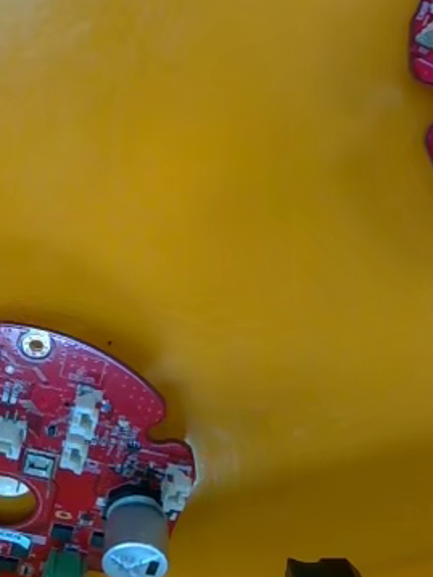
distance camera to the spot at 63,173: 139 mm
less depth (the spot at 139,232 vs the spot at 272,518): the spot at 139,232
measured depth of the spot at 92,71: 133 mm
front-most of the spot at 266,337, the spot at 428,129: the spot at 428,129
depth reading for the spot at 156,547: 149 mm
